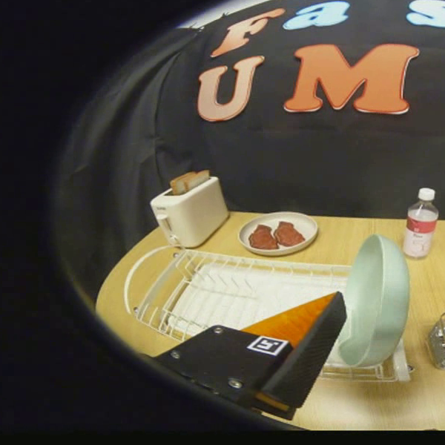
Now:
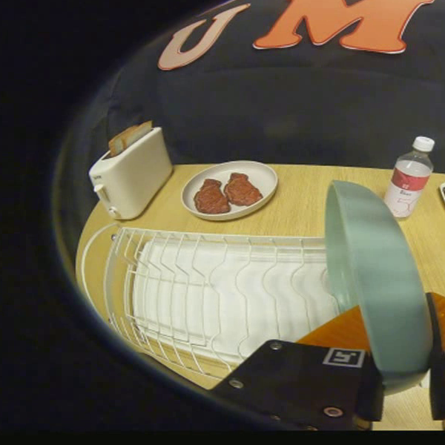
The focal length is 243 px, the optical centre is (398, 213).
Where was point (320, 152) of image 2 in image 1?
[353, 206]
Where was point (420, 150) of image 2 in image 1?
[424, 199]
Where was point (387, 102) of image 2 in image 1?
[405, 160]
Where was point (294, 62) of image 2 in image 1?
[322, 125]
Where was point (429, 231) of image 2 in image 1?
[443, 266]
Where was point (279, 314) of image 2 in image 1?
hidden
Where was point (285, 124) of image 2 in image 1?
[322, 183]
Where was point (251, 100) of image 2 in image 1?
[292, 162]
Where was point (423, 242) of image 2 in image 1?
[435, 275]
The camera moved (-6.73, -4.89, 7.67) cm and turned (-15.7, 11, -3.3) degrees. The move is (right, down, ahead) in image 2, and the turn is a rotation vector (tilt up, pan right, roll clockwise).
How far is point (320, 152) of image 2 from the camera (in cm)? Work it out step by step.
Same point in image 1: (353, 206)
Lens distortion: too large to triangulate
Depth ≈ 62.2 cm
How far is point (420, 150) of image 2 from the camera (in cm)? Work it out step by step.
Same point in image 1: (424, 199)
Lens distortion: too large to triangulate
Depth ≈ 37.4 cm
